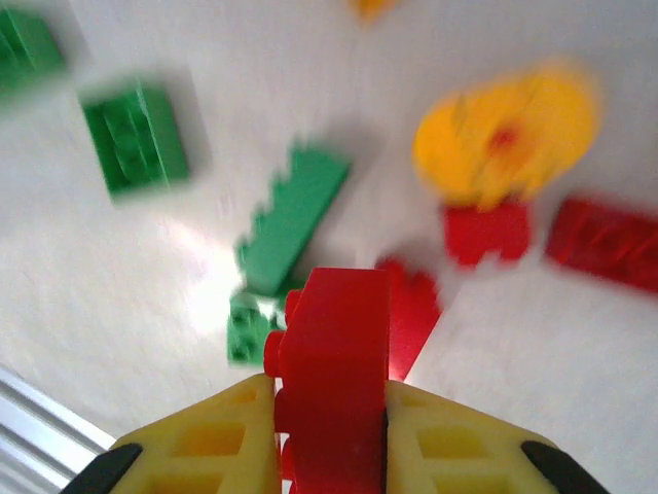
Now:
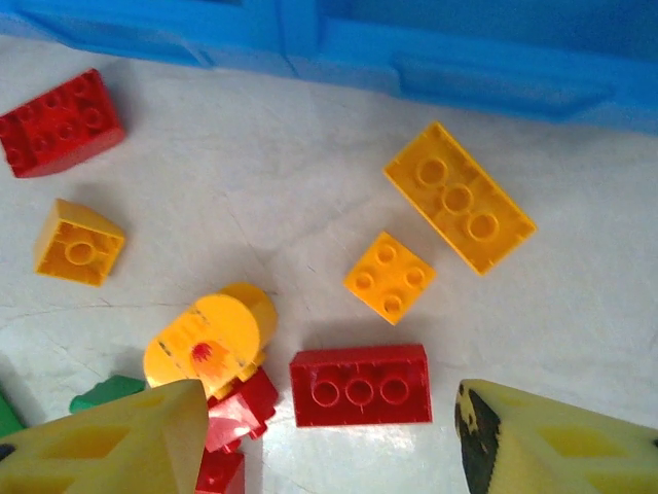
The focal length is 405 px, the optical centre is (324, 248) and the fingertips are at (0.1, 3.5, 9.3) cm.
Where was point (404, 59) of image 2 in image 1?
out of view
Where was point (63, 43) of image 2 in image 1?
out of view
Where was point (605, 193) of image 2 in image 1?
out of view
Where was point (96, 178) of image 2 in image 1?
out of view
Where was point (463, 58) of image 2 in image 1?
out of view
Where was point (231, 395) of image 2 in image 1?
[499, 210]
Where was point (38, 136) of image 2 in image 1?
out of view
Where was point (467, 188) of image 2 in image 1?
out of view
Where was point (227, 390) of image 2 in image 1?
[499, 201]
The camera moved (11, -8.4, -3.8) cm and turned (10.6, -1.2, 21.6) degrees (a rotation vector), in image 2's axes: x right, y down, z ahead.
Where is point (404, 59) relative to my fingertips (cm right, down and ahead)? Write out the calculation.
Match in image 1: out of view, so can't triangulate
Estimated depth ≈ 13.9 cm
Right of the camera = (x - centre x) * depth / focal length = (404 - 324) * 13.9 / 405 = 2.7 cm
Down from the camera = (y - centre y) * depth / focal length = (59 - 248) * 13.9 / 405 = -6.5 cm
From the fingertips = (right, down, depth) - fingertips = (2.7, -6.5, 13.9) - (0.1, 3.5, 9.3) = (2.6, -10.0, 4.6) cm
Would the fingertips close on that exact spot? no
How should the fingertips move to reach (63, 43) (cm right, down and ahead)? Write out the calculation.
Match in image 1: out of view, so can't triangulate
Estimated depth ≈ 19.5 cm
Right of the camera ≈ -12.7 cm
Down from the camera ≈ -10.0 cm
From the fingertips = (right, down, depth) - fingertips = (-12.7, -10.0, 19.5) - (0.1, 3.5, 9.3) = (-12.8, -13.5, 10.2) cm
Would the fingertips close on that exact spot? no
